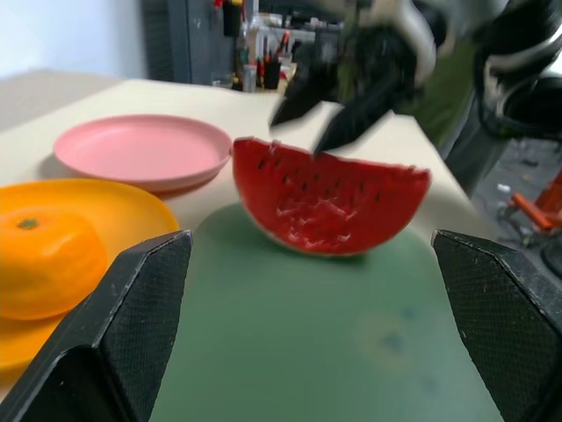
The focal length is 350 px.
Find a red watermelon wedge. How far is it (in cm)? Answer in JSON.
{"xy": [328, 206], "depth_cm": 27.1}
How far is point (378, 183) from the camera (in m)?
0.260
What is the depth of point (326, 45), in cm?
24.9
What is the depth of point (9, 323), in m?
0.197
